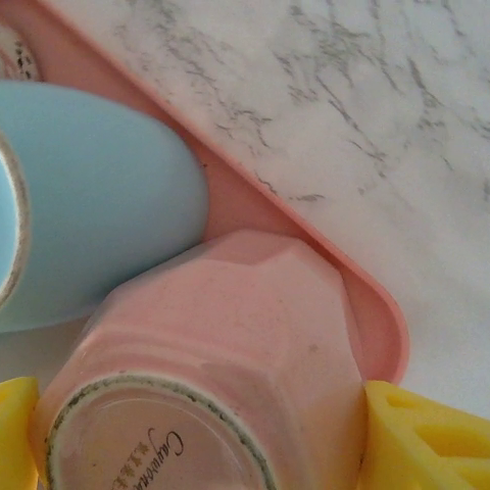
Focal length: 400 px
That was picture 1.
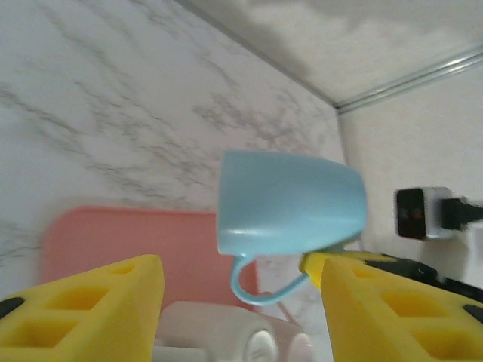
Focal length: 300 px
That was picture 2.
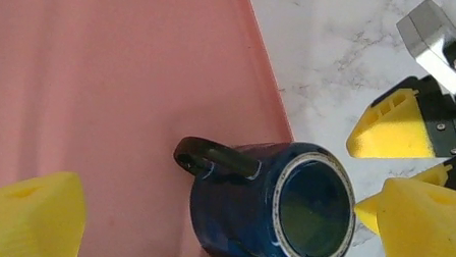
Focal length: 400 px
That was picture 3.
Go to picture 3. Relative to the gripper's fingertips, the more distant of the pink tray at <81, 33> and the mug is the pink tray.
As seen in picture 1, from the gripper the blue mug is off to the left.
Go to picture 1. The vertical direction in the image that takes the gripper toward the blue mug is up.
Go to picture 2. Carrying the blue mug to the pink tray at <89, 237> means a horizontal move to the left in the frame.
